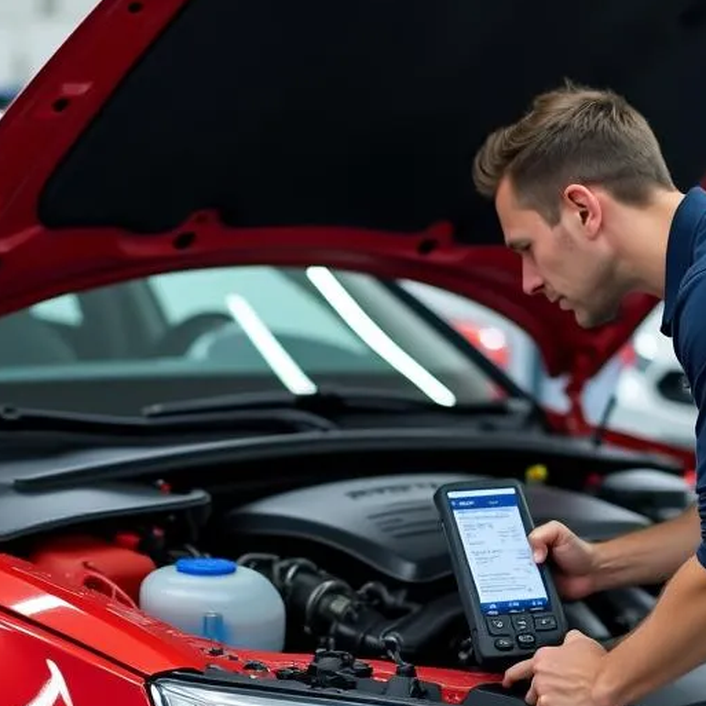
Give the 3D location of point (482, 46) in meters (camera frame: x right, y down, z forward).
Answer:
(0.20, -0.47, 2.62)

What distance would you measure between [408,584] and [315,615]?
151mm

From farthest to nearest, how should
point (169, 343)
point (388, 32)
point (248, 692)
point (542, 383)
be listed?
point (542, 383) > point (169, 343) > point (388, 32) > point (248, 692)

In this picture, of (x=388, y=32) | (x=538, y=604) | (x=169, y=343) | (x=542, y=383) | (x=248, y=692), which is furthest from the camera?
(x=542, y=383)

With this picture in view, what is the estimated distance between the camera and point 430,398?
317cm

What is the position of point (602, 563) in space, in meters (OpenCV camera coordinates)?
(0.33, 0.28, 2.26)

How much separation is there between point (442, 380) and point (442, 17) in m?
0.93

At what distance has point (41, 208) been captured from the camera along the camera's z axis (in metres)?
2.41

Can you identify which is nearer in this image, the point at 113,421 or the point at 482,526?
the point at 482,526

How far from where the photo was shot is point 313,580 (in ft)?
7.58

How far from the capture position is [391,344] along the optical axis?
3.35 metres

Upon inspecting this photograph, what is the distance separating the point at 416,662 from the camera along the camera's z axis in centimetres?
223

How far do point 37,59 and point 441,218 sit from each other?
51.7ft

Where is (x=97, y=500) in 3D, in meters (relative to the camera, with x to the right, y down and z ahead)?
(-0.34, 0.20, 2.29)

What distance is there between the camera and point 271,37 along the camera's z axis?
240 centimetres

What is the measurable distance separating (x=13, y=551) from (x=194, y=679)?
53 cm

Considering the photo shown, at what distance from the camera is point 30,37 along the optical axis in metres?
18.7

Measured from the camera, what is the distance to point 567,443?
2.95 m

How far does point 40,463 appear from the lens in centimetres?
250

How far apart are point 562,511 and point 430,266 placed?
26.3 inches

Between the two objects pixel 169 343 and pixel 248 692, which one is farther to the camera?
pixel 169 343

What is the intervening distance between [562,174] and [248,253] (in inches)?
41.5
